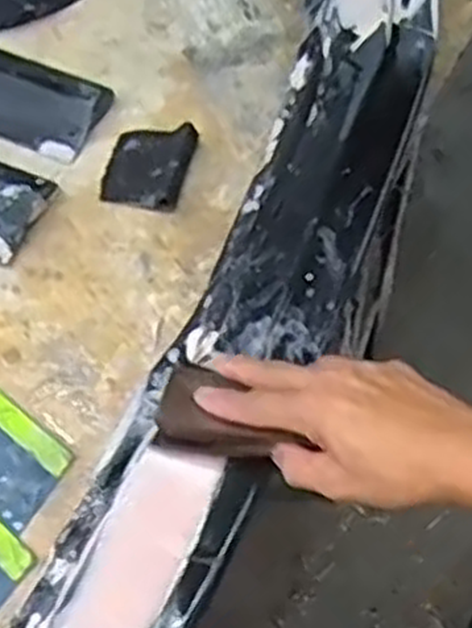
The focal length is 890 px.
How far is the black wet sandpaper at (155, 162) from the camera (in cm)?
68.8
